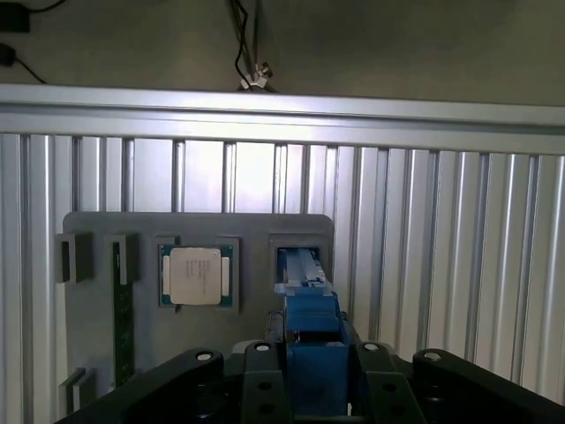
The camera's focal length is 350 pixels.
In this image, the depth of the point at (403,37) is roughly 106.6cm.
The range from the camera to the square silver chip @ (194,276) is 25.1cm.
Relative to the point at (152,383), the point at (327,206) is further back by 18.6cm.
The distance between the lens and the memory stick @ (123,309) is 25.4cm.
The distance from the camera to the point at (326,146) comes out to 27.0cm.
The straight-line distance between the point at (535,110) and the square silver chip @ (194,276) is 29.0cm.
